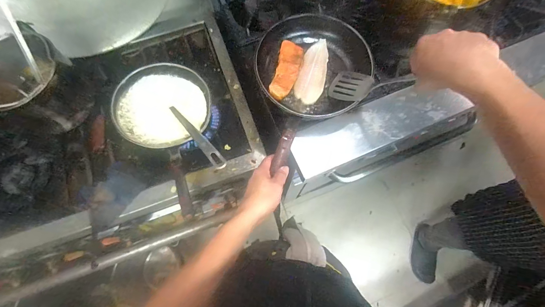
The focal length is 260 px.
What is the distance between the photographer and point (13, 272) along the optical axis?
2.499ft

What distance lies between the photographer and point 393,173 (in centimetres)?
153.1

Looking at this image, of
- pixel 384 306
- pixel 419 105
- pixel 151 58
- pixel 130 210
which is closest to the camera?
pixel 419 105

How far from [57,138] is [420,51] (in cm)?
97.4

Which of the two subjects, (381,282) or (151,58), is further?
(381,282)

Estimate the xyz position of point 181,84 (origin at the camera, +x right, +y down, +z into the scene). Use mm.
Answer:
(-291, -220, 843)

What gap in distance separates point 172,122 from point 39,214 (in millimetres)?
462

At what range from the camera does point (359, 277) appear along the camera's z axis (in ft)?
4.824

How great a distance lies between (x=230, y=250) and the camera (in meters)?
0.429

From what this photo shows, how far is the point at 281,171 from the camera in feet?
1.749

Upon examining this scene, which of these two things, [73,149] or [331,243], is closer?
[73,149]

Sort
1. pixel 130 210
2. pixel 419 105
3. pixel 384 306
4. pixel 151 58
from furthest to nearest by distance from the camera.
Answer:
1. pixel 384 306
2. pixel 151 58
3. pixel 130 210
4. pixel 419 105

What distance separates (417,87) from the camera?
650mm

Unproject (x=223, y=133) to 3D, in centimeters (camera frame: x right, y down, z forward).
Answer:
(-15.2, -6.1, 80.9)

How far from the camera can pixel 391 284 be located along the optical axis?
1.436 metres

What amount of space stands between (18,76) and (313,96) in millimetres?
852

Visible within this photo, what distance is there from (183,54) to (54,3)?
391 millimetres

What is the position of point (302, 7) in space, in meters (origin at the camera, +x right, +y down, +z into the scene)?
(0.093, -0.456, 0.824)

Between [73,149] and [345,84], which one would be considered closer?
[345,84]

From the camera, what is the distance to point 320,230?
153.7 centimetres

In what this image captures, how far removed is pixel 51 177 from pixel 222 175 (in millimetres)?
539

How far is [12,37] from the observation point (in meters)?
0.708

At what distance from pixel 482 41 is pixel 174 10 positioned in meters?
0.852
